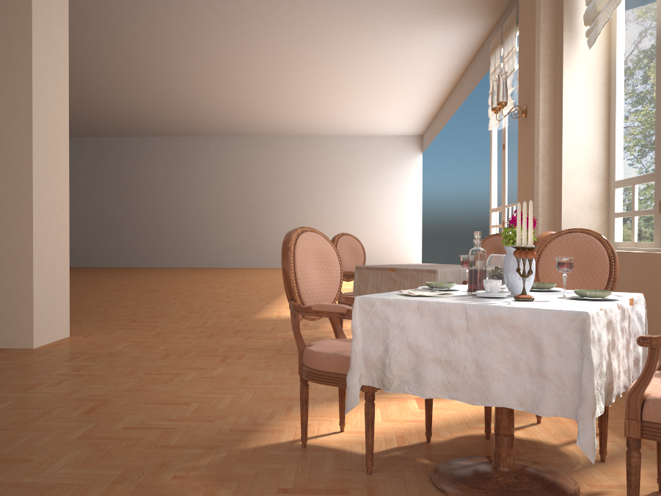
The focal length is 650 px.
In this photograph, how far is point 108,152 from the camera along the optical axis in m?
19.9

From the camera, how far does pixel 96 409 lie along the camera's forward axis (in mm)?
3303

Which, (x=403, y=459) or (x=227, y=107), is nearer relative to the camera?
(x=403, y=459)

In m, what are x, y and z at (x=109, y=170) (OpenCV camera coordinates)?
(-6.79, -2.38, 19.90)

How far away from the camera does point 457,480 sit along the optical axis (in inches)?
90.5

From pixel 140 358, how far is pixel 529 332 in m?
3.50

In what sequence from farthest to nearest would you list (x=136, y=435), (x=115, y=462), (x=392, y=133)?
(x=392, y=133) → (x=136, y=435) → (x=115, y=462)

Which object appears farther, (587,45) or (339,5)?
(339,5)

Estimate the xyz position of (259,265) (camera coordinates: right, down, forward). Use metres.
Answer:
(-2.17, 0.55, 19.76)

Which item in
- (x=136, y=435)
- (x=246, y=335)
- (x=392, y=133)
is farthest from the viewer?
(x=392, y=133)

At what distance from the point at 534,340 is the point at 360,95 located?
12733 millimetres

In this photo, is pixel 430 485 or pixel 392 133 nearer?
pixel 430 485

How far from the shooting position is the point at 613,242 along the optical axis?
4.89 metres

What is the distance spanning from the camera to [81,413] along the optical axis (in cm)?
323

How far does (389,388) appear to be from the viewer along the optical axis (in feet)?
7.04

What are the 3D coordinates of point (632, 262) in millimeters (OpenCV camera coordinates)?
(1941, 92, 4219)

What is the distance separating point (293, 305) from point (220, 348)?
2695mm

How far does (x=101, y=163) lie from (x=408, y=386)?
63.8 feet

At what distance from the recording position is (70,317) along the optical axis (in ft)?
23.6

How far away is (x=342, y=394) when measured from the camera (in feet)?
9.64

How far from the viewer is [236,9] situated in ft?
29.1

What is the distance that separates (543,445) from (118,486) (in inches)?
68.0

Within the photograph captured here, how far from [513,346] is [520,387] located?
0.39ft
